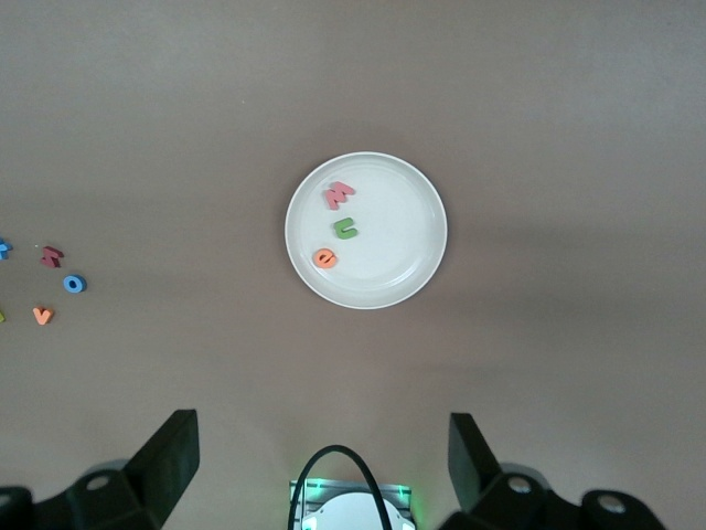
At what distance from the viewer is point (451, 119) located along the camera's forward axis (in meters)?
0.500

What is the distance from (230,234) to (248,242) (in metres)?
0.026

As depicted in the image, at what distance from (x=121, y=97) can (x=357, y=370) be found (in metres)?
0.462

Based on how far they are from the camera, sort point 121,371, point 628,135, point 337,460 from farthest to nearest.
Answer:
point 337,460 → point 121,371 → point 628,135

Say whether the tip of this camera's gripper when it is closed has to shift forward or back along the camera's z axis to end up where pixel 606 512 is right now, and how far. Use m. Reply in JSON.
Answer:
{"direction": "back", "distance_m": 0.071}

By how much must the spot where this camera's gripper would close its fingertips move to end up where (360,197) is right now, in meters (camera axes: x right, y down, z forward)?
(0.016, -0.146, 0.364)

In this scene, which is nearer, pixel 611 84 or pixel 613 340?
pixel 611 84

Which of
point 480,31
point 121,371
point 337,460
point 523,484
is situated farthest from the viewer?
point 337,460

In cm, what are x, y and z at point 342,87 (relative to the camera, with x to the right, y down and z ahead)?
(-1.5, -20.7, 49.2)

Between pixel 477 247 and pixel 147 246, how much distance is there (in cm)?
43.2

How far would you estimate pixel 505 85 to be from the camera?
1.596 ft

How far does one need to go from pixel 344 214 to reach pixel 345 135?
0.096m

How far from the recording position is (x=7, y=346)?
2.023 feet

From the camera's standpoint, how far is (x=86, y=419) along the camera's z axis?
25.89 inches

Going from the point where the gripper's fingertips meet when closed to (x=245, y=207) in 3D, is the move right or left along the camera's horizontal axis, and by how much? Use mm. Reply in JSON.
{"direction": "left", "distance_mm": 129}

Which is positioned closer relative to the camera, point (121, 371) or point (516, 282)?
point (516, 282)

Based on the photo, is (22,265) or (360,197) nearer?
(360,197)

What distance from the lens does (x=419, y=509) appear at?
27.54 inches

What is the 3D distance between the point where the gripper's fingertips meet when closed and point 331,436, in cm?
53.2

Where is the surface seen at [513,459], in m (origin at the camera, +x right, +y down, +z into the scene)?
(0.246, 0.301, 0.661)

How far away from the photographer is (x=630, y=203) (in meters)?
0.527

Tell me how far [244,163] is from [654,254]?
21.07 inches

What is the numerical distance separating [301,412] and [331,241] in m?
0.274

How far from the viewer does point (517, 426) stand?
640 millimetres

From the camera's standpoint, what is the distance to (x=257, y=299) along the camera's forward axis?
22.95 inches

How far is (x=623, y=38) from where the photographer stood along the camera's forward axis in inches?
18.42

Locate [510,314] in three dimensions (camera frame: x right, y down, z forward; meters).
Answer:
(0.210, 0.064, 0.580)
